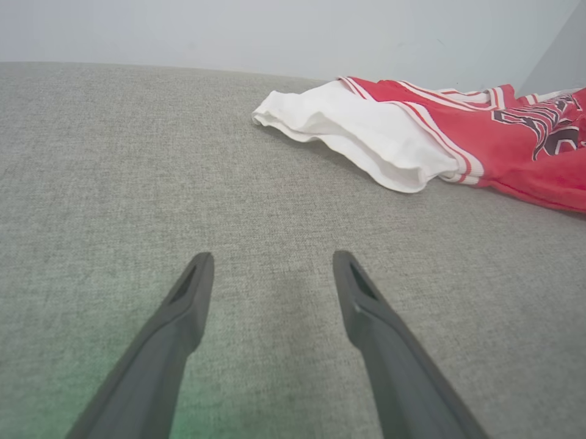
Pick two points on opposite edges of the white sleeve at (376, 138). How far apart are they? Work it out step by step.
Physical size ≈ 12.3 cm
Endpoints: (283, 93), (448, 174)
Size in pixels = √((448 − 283)² + (174 − 93)²) = 184 px
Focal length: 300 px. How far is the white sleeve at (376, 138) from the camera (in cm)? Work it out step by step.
Depth = focal length × physical size ÷ size in pixels = 300 × 12.3 ÷ 184 = 20.1 cm
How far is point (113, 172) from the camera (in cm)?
16.4
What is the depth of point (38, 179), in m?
0.154
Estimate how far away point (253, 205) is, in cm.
16.1
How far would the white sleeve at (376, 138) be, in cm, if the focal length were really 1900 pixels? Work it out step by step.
Depth = focal length × physical size ÷ size in pixels = 1900 × 12.3 ÷ 184 = 127.0 cm
